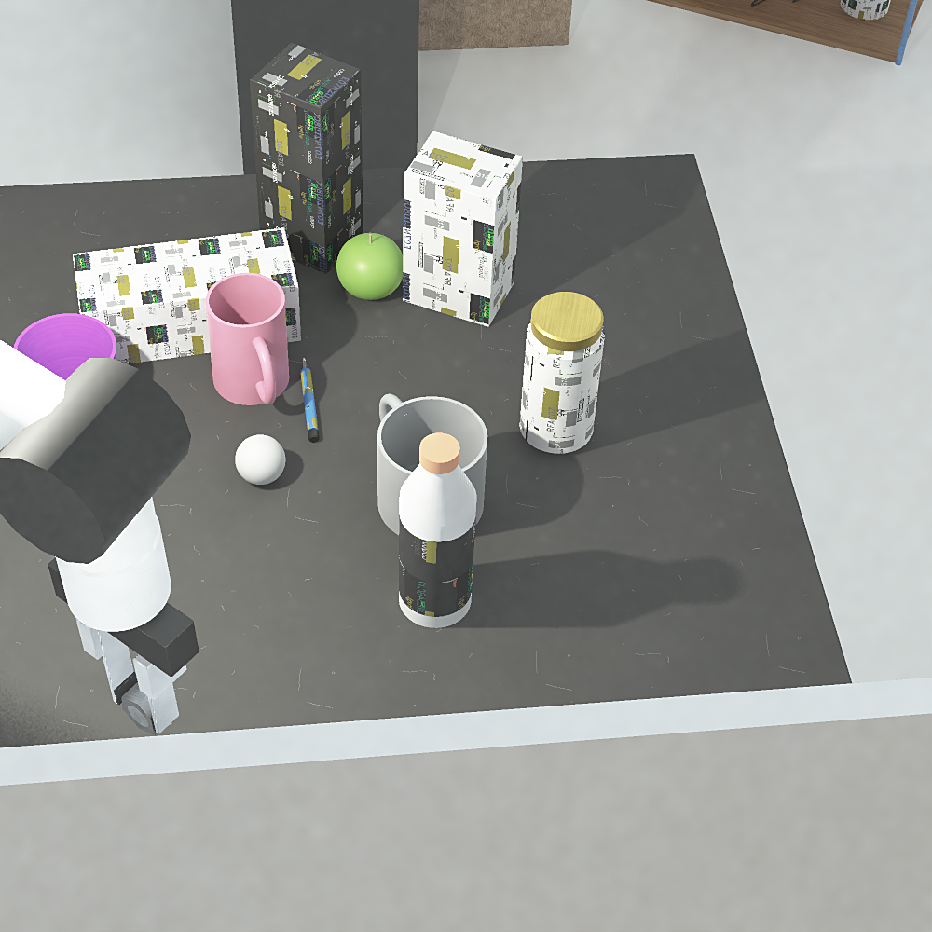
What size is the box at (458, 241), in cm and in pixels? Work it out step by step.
Actual size ≈ 16.7 cm
Opposite edges: (453, 315), (465, 141)
Size in the image = sqrt((465 - 453)^2 + (315 - 141)^2) = 174 px
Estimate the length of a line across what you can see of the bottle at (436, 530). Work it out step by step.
Actual size ≈ 5.8 cm
Opposite edges: (399, 530), (474, 530)
Size in the image = 474 - 399 = 75 px
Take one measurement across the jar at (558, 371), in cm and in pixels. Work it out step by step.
Actual size ≈ 6.4 cm
Opposite edges: (523, 369), (600, 375)
Size in the image = sqrt((600 - 523)^2 + (375 - 369)^2) = 77 px
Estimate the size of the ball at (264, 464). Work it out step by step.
Actual size ≈ 4.2 cm
Opposite edges: (242, 442), (277, 477)
Size in the image = sqrt((277 - 242)^2 + (477 - 442)^2) = 49 px
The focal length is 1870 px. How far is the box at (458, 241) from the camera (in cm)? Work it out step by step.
Distance from the camera = focal length * actual size / size in the image = 1870 * 16.7 / 174 = 179.5 cm
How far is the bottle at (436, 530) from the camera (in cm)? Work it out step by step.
Distance from the camera = focal length * actual size / size in the image = 1870 * 5.8 / 75 = 144.6 cm
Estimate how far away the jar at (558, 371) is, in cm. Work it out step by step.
Distance from the camera = focal length * actual size / size in the image = 1870 * 6.4 / 77 = 155.4 cm
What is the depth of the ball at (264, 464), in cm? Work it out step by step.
Distance from the camera = focal length * actual size / size in the image = 1870 * 4.2 / 49 = 160.3 cm
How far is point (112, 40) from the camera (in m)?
3.375
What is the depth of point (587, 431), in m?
1.633
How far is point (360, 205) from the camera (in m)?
1.790
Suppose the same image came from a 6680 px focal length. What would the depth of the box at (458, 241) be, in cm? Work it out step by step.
Distance from the camera = focal length * actual size / size in the image = 6680 * 16.7 / 174 = 641.1 cm
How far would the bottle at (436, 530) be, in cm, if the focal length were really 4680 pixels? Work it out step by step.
Distance from the camera = focal length * actual size / size in the image = 4680 * 5.8 / 75 = 361.9 cm
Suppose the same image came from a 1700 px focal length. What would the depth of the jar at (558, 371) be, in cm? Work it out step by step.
Distance from the camera = focal length * actual size / size in the image = 1700 * 6.4 / 77 = 141.3 cm
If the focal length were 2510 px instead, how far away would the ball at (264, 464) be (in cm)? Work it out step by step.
Distance from the camera = focal length * actual size / size in the image = 2510 * 4.2 / 49 = 215.1 cm
